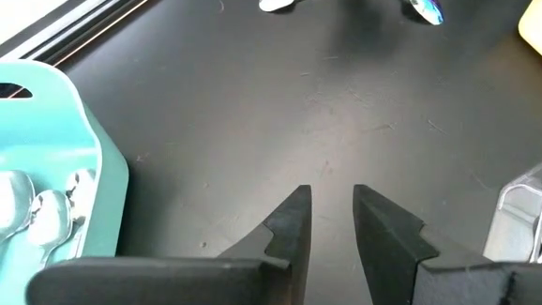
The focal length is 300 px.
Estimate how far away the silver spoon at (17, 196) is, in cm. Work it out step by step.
True span ≈ 5.4 cm
Edge pixels: (17, 171), (17, 232)
Apparent span = 232 − 171 = 61 px
Distance = focal length × true span ÷ apparent span = 300 × 5.4 ÷ 61 = 26.6 cm
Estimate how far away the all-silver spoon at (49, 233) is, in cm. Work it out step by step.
True span ≈ 5.9 cm
Edge pixels: (49, 190), (49, 257)
Apparent span = 257 − 190 = 67 px
Distance = focal length × true span ÷ apparent span = 300 × 5.9 ÷ 67 = 26.4 cm
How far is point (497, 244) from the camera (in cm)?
29.3
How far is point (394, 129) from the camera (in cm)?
34.1
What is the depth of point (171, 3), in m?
0.41
